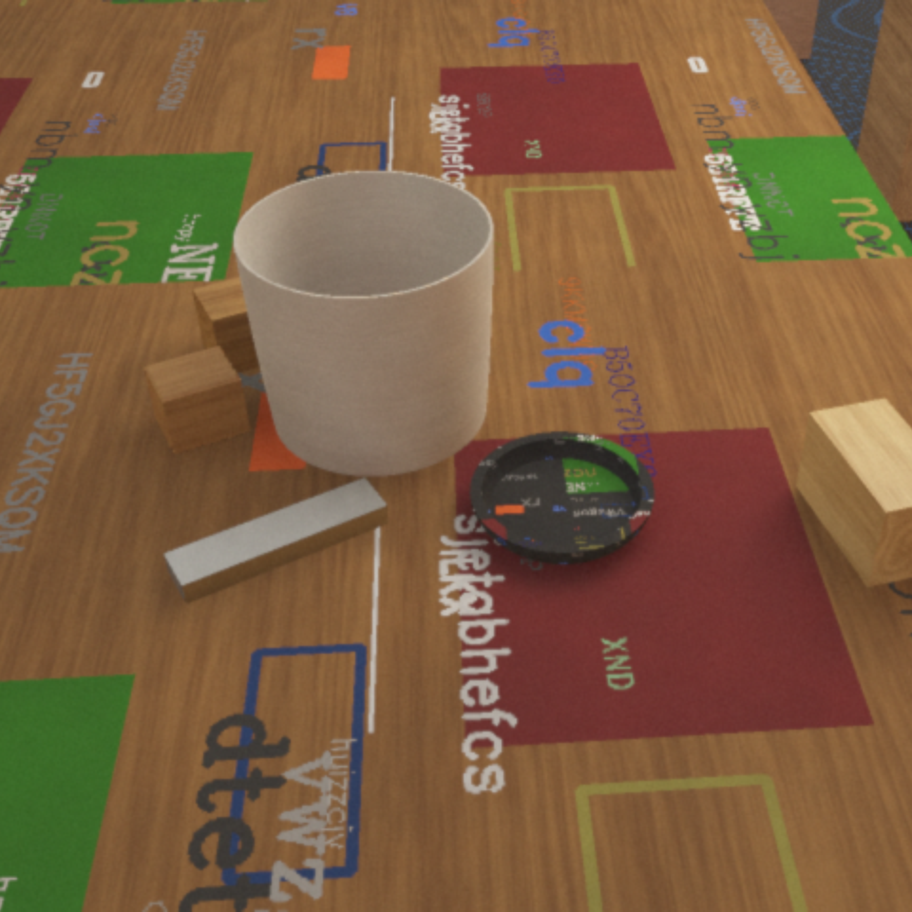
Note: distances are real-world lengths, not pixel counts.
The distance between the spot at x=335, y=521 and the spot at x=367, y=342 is 6.7 centimeters.
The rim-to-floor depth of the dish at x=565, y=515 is 0.8 centimeters.
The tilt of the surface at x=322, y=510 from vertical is 90°.
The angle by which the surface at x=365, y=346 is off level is 88°.
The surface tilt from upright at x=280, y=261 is 2°.
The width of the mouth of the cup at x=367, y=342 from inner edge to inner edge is 9.6 centimeters.
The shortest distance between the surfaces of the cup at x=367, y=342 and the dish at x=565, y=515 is 1.9 centimeters.
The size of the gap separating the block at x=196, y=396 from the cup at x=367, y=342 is 0.8 centimeters.
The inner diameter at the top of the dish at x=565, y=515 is 6.1 centimeters.
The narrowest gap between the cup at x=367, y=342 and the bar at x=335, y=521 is 1.1 centimeters.
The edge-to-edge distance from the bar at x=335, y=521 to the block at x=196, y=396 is 6.1 centimeters.
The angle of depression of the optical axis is 39°.
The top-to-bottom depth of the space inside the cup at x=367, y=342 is 7.9 centimeters.
